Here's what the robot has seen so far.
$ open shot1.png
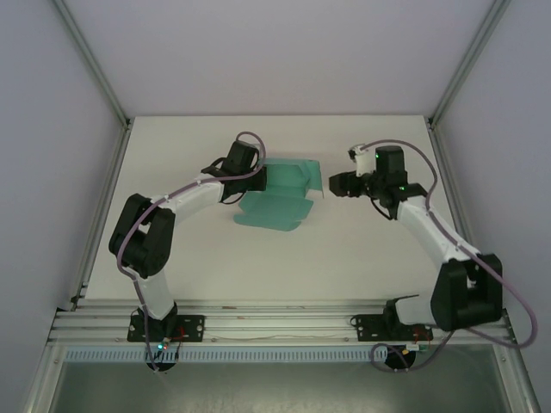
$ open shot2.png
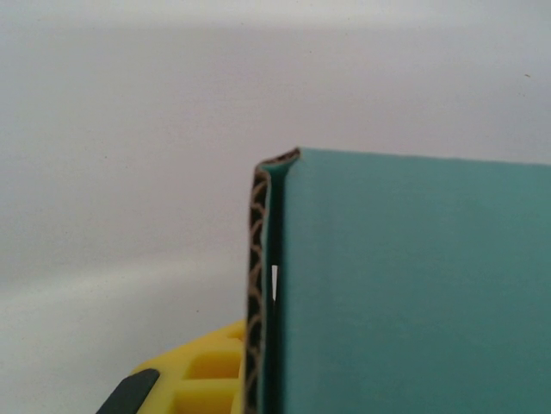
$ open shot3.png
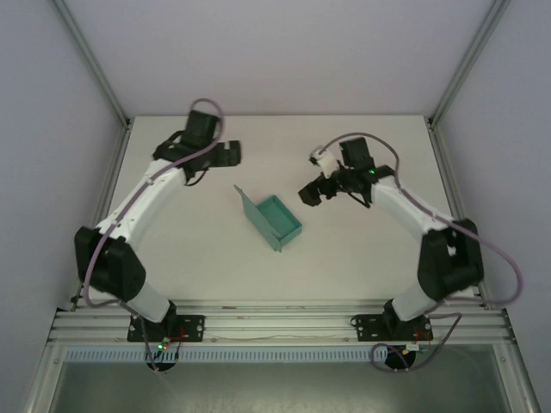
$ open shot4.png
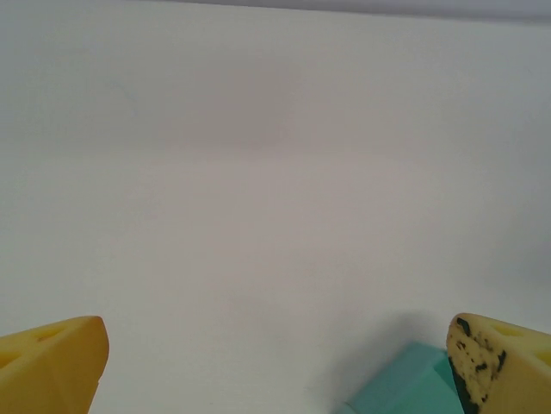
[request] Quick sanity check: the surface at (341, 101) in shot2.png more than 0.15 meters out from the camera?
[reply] Yes
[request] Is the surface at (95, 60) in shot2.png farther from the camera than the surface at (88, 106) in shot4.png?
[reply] No
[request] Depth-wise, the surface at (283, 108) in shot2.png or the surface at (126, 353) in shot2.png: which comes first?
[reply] The surface at (126, 353) in shot2.png
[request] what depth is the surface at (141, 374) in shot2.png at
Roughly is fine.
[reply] ~0.06 meters
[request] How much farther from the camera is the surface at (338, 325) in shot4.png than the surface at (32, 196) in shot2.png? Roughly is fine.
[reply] 0.14 meters
